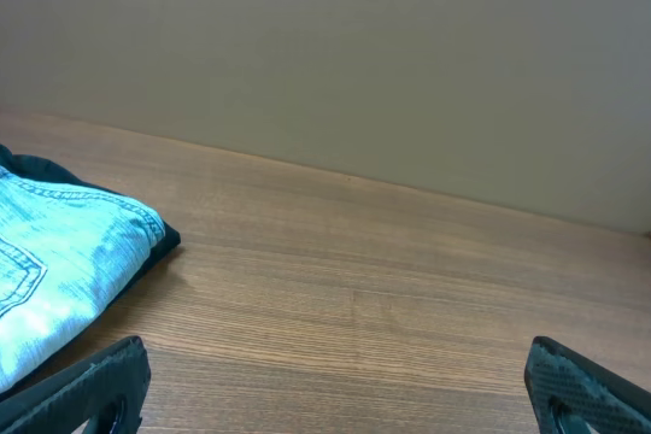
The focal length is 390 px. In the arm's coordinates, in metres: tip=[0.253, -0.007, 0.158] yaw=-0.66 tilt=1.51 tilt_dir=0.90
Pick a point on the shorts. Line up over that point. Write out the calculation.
Shorts: at (37, 277)
Spot straight below the gripper: below the picture
Error right in the picture ≈ -0.171 m
Error up in the picture ≈ 0.133 m
Picture right, in the arm's axes = (cos(yaw), sin(yaw)) = (cos(-0.66), sin(-0.66)) = (0.790, -0.613)
Picture up, in the arm's axes = (-sin(yaw), cos(yaw)) = (0.613, 0.790)
Move = error right × picture right + error up × picture up = -0.171 × (0.790, -0.613) + 0.133 × (0.613, 0.790) = (-0.054, 0.210) m
Goal = tip + move = (0.253, -0.007) + (-0.054, 0.210) = (0.199, 0.203) m
Length of the move = √((-0.054)² + 0.210²) = 0.217 m
Lined up to begin with (within 0.02 m)? 0.217 ≥ 0.02, so no
